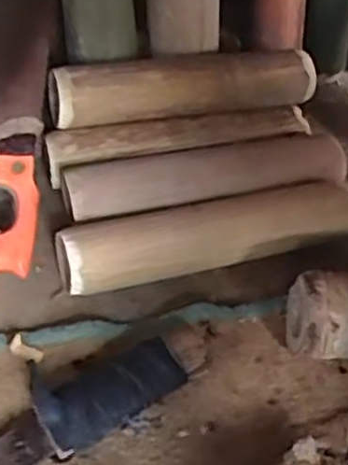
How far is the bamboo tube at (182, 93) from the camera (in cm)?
70.7
